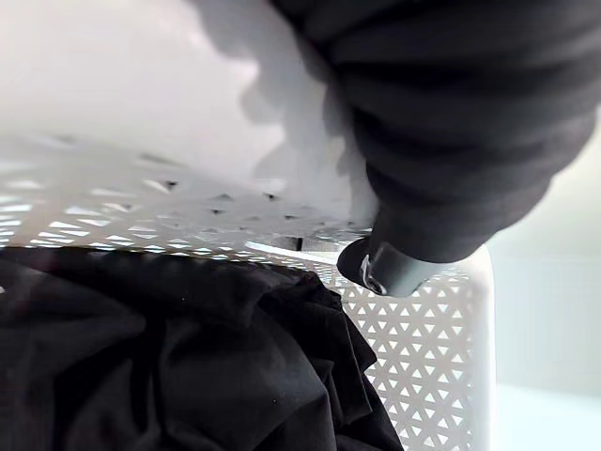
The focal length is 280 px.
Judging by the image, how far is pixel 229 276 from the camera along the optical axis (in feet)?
0.470

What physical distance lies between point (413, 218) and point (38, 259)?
13.7cm

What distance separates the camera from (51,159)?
45mm

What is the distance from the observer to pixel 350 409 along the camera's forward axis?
17.5cm

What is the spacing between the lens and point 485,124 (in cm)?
4.1

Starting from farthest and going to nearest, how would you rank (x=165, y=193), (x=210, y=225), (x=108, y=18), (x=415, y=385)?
(x=415, y=385) → (x=210, y=225) → (x=165, y=193) → (x=108, y=18)

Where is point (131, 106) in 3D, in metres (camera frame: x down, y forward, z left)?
(-0.018, 0.039, 0.024)

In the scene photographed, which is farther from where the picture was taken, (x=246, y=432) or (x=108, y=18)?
(x=246, y=432)

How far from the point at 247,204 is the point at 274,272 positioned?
0.101 meters

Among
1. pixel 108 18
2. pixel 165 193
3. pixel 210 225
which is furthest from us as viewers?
pixel 210 225

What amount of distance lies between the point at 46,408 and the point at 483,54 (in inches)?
5.43

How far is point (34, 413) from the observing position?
8.1cm

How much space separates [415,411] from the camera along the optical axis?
0.667 ft

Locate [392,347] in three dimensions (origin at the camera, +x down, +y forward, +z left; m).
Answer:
(0.085, 0.217, -0.064)

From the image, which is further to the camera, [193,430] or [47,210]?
[193,430]

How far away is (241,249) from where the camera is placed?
13.1 cm

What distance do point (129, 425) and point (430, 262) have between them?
0.118 m

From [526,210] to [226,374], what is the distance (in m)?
0.121

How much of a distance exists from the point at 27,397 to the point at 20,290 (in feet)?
0.115

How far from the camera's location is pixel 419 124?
43mm

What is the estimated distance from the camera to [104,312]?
11.0 cm

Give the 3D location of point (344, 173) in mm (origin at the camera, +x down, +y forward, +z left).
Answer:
(-14, 63, -8)

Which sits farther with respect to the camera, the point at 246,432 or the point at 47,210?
the point at 246,432
